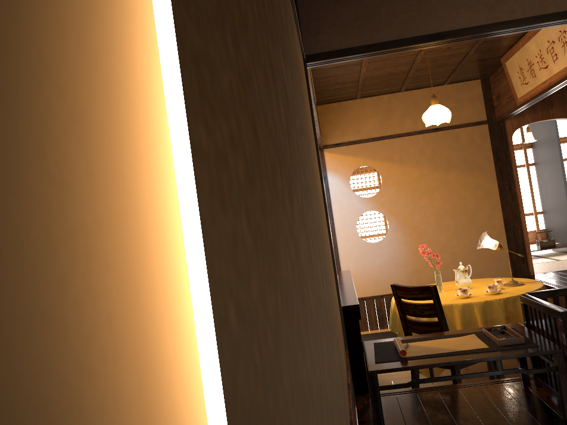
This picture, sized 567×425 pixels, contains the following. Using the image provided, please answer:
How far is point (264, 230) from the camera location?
0.44 meters

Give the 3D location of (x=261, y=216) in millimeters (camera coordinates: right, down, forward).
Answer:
(-18, 4, 432)

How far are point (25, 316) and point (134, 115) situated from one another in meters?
0.19

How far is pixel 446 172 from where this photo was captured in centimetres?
684

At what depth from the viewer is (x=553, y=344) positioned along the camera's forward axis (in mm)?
2471

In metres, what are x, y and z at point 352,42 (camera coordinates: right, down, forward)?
(0.41, -1.01, 3.11)

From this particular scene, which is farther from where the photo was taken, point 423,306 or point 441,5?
point 423,306

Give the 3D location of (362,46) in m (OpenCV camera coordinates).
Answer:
(0.47, -0.98, 3.09)

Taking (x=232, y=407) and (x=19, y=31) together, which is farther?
(x=232, y=407)

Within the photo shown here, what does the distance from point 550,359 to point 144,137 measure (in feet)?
8.70

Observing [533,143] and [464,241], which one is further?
[533,143]

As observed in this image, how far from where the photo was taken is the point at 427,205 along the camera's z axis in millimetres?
6854

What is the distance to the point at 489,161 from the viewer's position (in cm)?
678

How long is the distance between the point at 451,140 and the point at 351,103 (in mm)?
1389

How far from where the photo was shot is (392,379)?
4.78 metres

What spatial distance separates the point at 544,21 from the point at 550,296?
156cm

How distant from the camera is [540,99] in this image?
5.48 m

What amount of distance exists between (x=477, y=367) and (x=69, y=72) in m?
5.09

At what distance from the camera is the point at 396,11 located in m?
3.08

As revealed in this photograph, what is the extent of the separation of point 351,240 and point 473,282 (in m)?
2.03

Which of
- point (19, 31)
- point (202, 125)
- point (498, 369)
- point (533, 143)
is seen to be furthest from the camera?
point (533, 143)

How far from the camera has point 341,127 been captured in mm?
6981

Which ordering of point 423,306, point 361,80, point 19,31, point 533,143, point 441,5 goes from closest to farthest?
point 19,31 → point 441,5 → point 423,306 → point 361,80 → point 533,143
